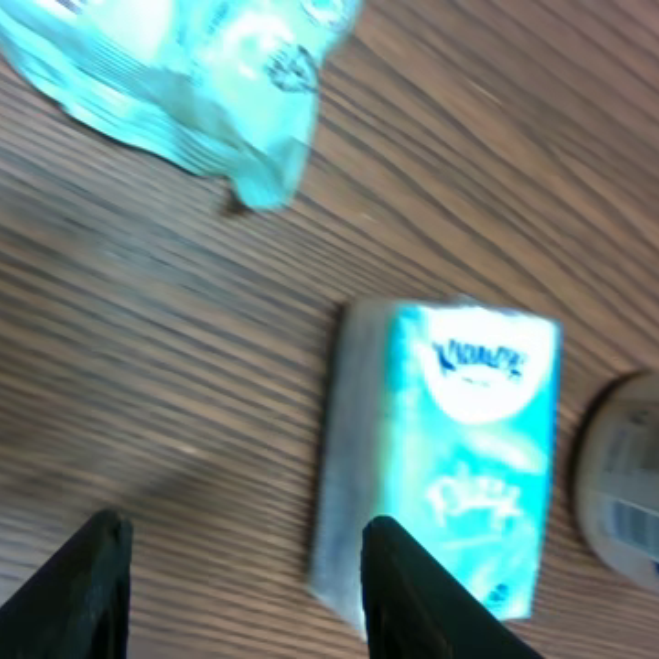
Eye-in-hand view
Trimming one side off the image so that the mint packet near column 183, row 75 stays in, which side goes, the left or right? Answer: Right
When shrinking the frame from the right edge only, which survives the crop longest, the mint packet near column 183, row 75 or the Kleenex tissue pack near column 440, row 423? Answer: The mint packet
